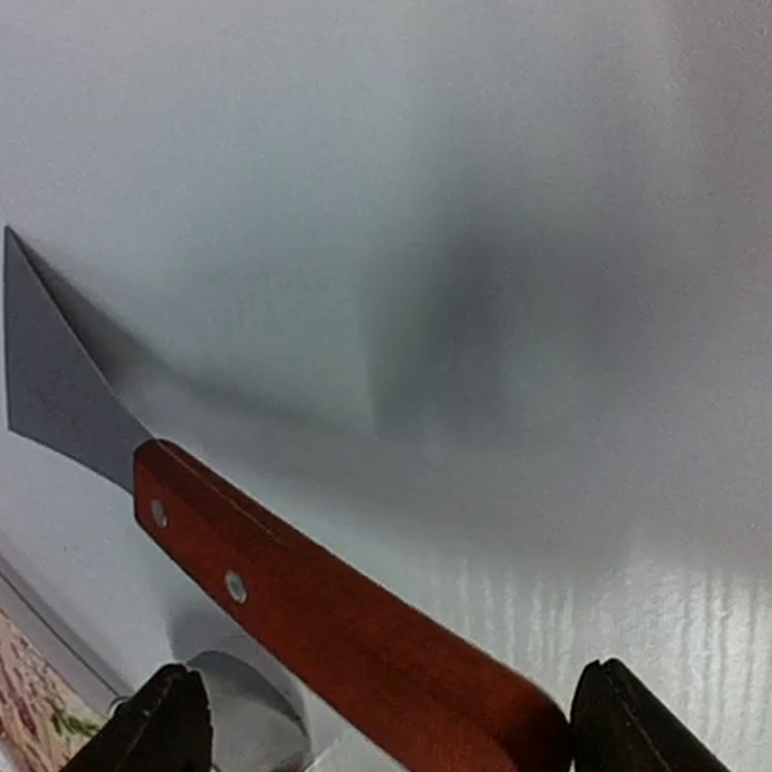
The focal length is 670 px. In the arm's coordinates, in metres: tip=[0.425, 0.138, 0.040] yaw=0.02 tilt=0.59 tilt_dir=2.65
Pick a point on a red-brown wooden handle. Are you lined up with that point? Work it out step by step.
Red-brown wooden handle: at (451, 711)
Where the gripper would land: (410, 692)
Error right in the image ≈ 0.008 m
Error up in the image ≈ 0.002 m
Image right, in the arm's axes = (cos(yaw), sin(yaw)) = (cos(0.02), sin(0.02)) = (1.000, 0.020)
Image up, in the arm's axes = (-sin(yaw), cos(yaw)) = (-0.020, 1.000)
Move = error right × image right + error up × image up = 0.008 × (1.000, 0.020) + 0.002 × (-0.020, 1.000) = (0.008, 0.002) m
Goal = tip + move = (0.425, 0.138) + (0.008, 0.002) = (0.433, 0.140) m
Length of the move = √(0.008² + 0.002²) = 0.008 m
Lined up (within 0.02 m)? 0.008 < 0.02, so yes
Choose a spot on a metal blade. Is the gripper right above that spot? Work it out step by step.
Metal blade: at (66, 407)
Where the gripper would land: (410, 692)
Error right in the image ≈ -0.164 m
Error up in the image ≈ 0.014 m
Image right, in the arm's axes = (cos(yaw), sin(yaw)) = (cos(0.02), sin(0.02)) = (1.000, 0.020)
Image up, in the arm's axes = (-sin(yaw), cos(yaw)) = (-0.020, 1.000)
Move = error right × image right + error up × image up = -0.164 × (1.000, 0.020) + 0.014 × (-0.020, 1.000) = (-0.164, 0.011) m
Goal = tip + move = (0.425, 0.138) + (-0.164, 0.011) = (0.261, 0.149) m
Length of the move = √((-0.164)² + 0.011²) = 0.164 m
Lined up (within 0.02 m)? 0.164 ≥ 0.02, so no
